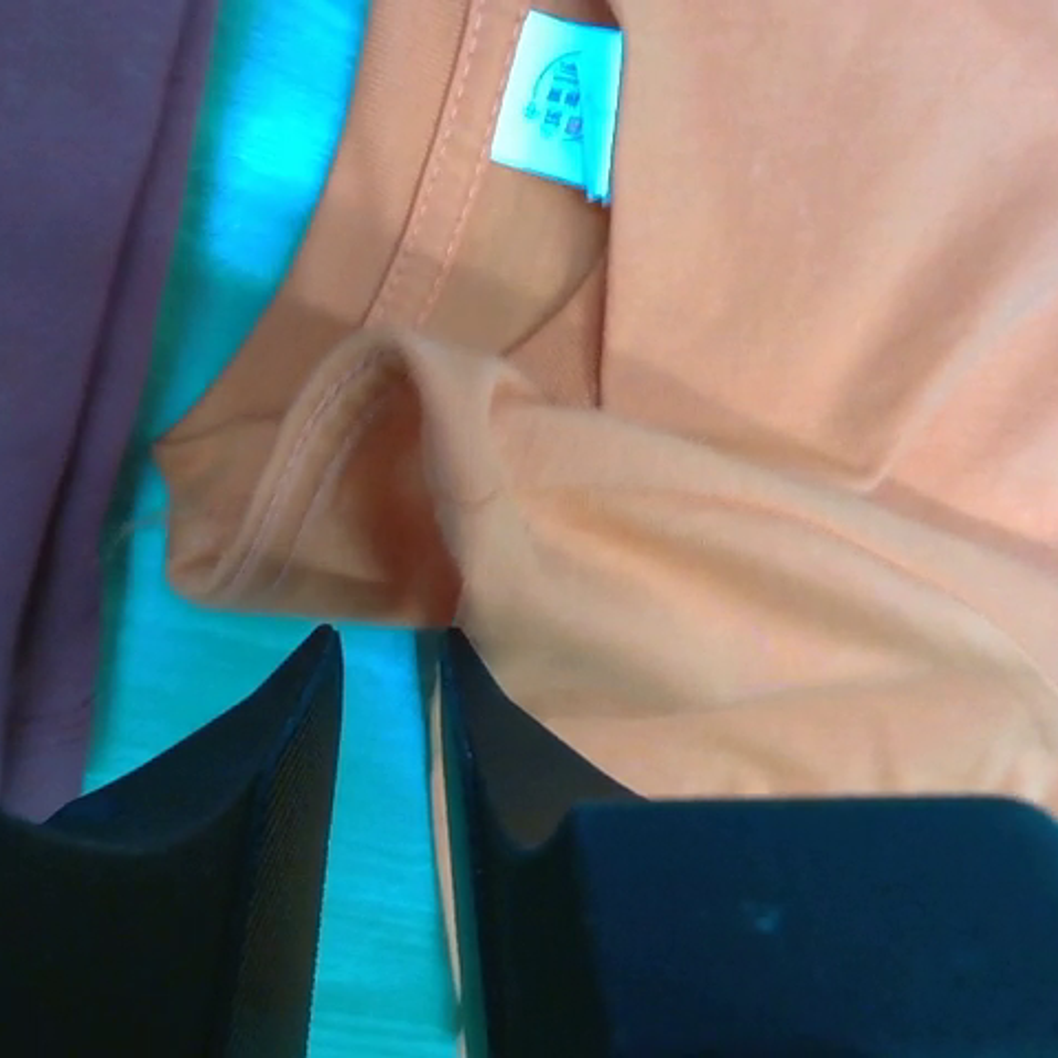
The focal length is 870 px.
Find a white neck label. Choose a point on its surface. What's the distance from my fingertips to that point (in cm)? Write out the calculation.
Where the fingertips would meet: at (385, 648), depth ≈ 14.9 cm
White neck label: at (560, 104), depth ≈ 15.9 cm
Forward = object depth - fingertip depth = 15.9 - 14.9 = 1.0 cm
Right of the fingertips ≈ 3.2 cm
Down from the fingertips ≈ -9.9 cm
Total distance = √(forward² + right² + down²) = √(1.0² + 3.2² + (-9.9)²) = 10.5 cm
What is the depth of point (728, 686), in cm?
19.1
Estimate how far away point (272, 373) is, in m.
0.166
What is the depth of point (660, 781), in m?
0.208
